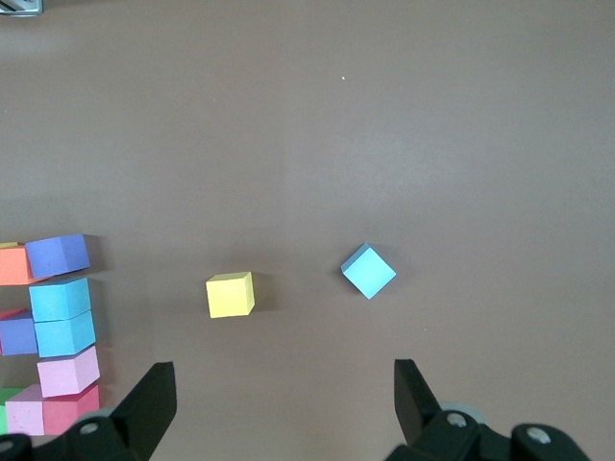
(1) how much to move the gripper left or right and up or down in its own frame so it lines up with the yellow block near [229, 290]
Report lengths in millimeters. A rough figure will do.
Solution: 113 millimeters left, then 82 millimeters down
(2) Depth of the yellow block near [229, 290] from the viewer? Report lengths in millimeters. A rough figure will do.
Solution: Approximately 591 millimeters
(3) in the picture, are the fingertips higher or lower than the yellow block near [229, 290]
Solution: Lower
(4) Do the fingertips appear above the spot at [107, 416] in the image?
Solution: Yes
